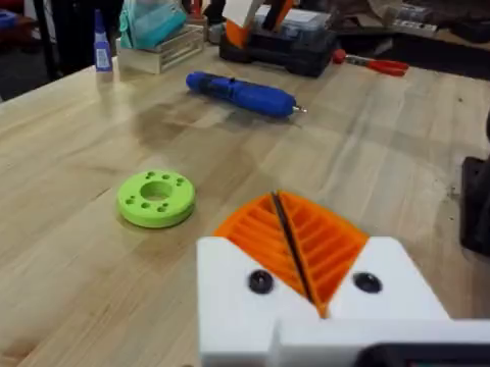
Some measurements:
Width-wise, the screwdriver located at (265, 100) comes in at 0.040 m.
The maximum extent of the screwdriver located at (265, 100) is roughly 0.221 m.
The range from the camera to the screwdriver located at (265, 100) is 0.607 m.
